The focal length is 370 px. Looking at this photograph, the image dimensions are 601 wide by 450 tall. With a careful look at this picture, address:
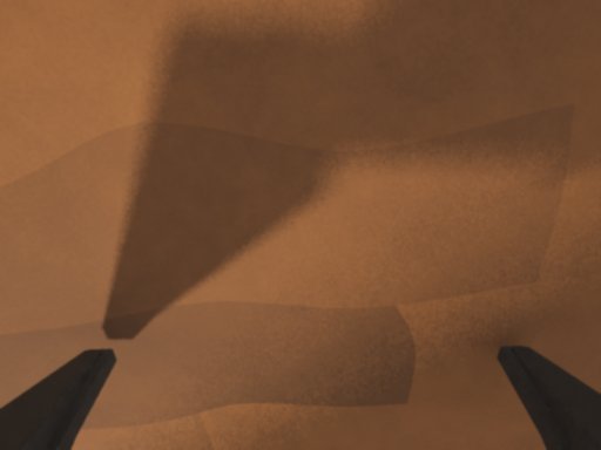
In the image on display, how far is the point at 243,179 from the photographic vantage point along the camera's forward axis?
73 millimetres

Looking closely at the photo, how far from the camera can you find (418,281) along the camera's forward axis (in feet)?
0.28

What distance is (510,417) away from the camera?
11.4 cm

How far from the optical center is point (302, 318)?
0.09 meters

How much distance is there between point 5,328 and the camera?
0.10 meters

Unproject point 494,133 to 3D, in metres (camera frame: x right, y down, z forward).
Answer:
(0.035, -0.017, 0.067)

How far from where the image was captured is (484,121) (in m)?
0.07

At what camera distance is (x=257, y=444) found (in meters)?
0.12

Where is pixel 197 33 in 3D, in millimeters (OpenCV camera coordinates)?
(-17, -31, 60)

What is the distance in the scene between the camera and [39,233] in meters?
0.08

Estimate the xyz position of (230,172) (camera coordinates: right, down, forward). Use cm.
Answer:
(-1.4, -1.0, 7.2)

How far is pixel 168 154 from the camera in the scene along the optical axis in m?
0.07
